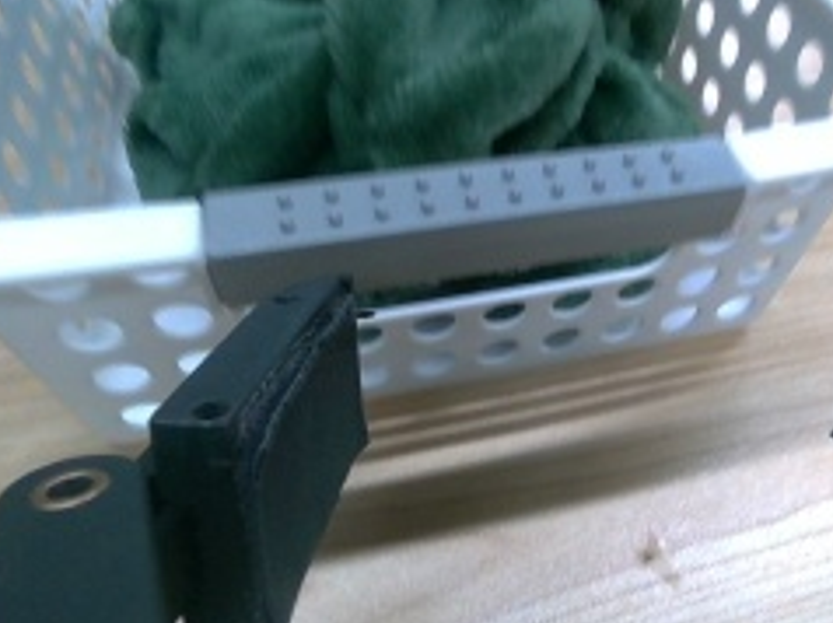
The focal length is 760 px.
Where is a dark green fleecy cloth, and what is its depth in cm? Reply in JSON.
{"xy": [435, 26], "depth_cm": 13.9}
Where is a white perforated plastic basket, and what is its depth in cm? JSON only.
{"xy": [8, 260], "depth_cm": 10.0}
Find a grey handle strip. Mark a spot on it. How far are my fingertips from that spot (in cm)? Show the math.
Where the fingertips would meet: pixel (590, 330), depth ≈ 11.4 cm
Grey handle strip: pixel (397, 229), depth ≈ 10.7 cm
Ahead = object depth − fingertip depth = 10.7 − 11.4 = -0.7 cm
Right of the fingertips ≈ -2.8 cm
Down from the fingertips ≈ -1.5 cm
Distance = √(ahead² + right² + down²) = √((-0.7)² + (-2.8)² + (-1.5)²) = 3.3 cm
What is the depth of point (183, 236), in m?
0.106
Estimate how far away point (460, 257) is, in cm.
11.5
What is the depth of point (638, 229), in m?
0.121
